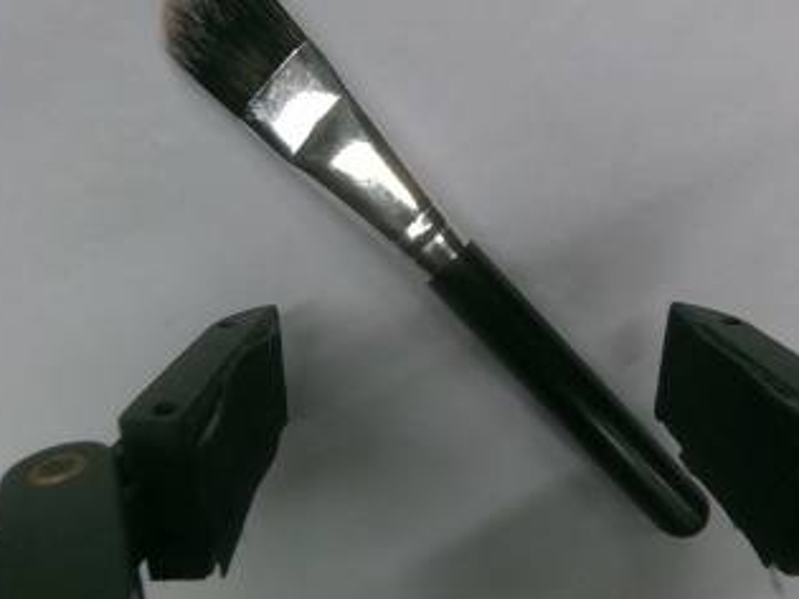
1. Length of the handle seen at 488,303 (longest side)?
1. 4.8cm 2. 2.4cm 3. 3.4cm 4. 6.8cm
4
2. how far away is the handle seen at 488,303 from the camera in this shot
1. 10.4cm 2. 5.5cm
1
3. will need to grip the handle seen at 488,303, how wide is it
1.1cm
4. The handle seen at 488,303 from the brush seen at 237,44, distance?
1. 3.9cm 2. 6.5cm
2
